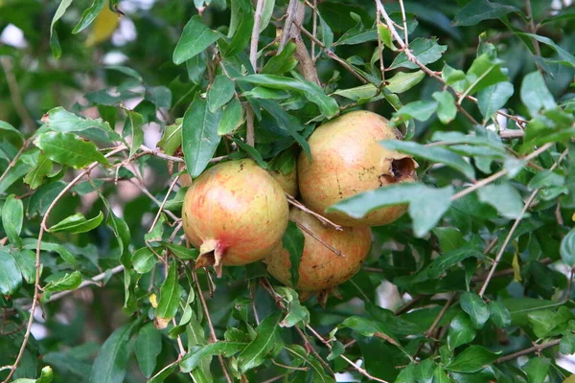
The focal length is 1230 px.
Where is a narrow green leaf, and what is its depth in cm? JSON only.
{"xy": [432, 155], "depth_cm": 73.0}
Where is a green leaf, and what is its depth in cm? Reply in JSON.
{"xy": [398, 195], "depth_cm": 70.0}
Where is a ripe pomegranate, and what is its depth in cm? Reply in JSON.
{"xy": [353, 167], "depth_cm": 87.3}
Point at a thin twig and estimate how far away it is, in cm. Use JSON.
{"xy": [528, 350], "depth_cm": 98.2}
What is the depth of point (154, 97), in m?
1.208
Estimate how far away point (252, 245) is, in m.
0.845
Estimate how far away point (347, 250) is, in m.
0.930
